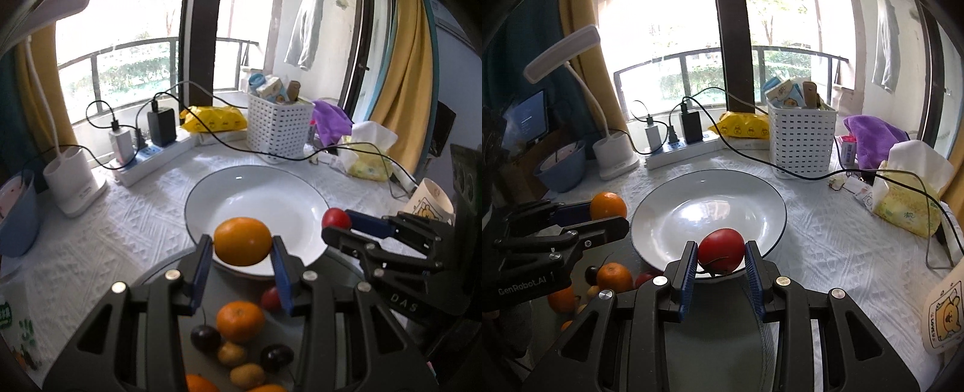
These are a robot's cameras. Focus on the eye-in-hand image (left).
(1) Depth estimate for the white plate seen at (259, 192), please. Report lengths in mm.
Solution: 270 mm
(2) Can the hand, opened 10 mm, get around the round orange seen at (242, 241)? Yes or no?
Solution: No
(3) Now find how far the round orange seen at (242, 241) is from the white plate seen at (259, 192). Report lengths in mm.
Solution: 175 mm
